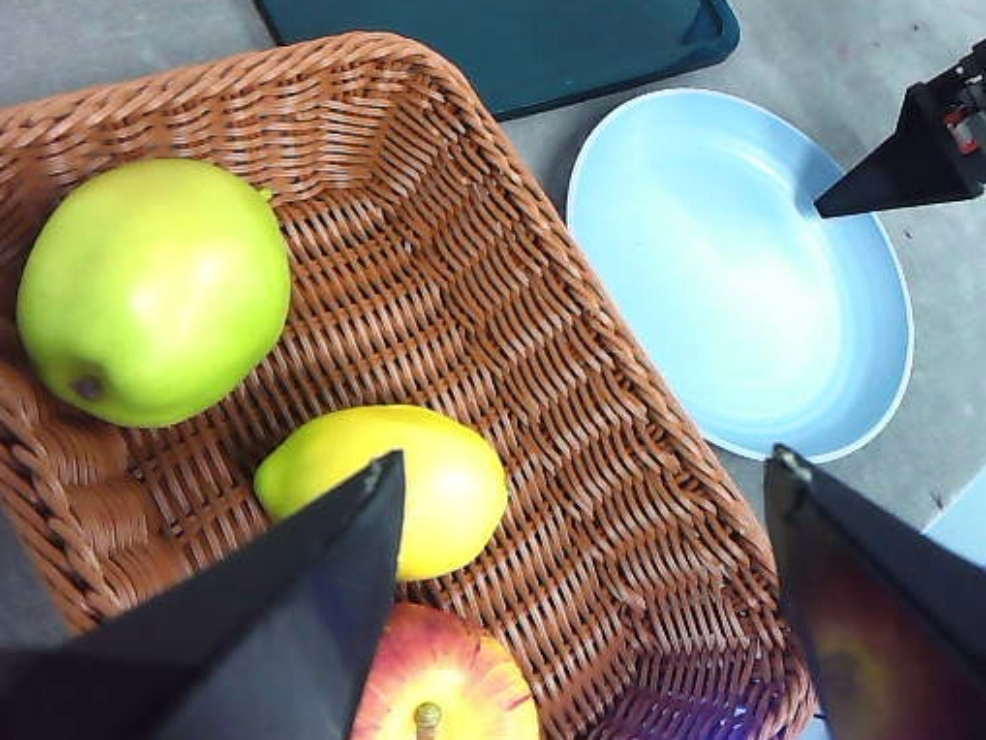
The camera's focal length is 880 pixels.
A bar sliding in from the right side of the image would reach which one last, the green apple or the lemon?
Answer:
the green apple
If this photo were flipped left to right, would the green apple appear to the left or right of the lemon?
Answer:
right
